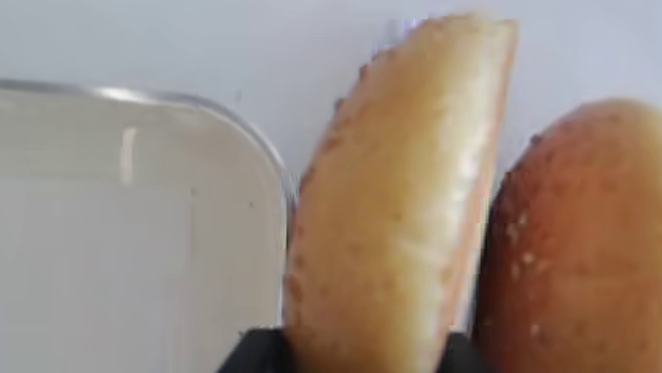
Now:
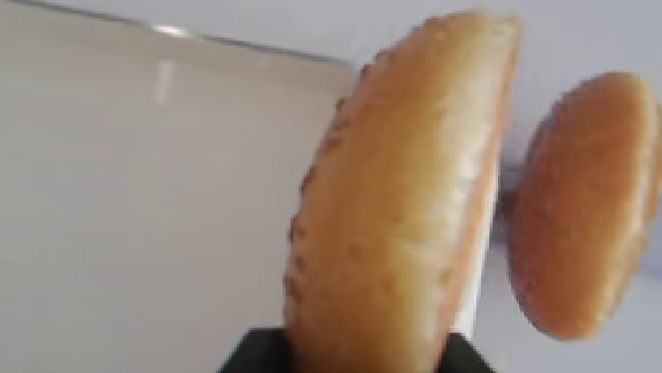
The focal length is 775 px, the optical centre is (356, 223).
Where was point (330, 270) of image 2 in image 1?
moved
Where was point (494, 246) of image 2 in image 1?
hidden
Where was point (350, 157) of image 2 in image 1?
moved
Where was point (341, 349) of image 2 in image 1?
moved
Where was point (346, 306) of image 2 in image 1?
moved
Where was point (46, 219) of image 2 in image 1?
out of view
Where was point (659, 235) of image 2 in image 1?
out of view
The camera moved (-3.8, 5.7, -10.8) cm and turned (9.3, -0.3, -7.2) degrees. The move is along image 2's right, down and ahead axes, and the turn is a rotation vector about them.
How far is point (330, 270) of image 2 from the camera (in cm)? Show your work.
Match in image 1: it moved, so can't triangulate
Depth by eye ≈ 10.0 cm
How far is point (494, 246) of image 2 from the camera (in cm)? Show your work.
Match in image 1: hidden, so can't triangulate
Depth by eye ≈ 31.7 cm
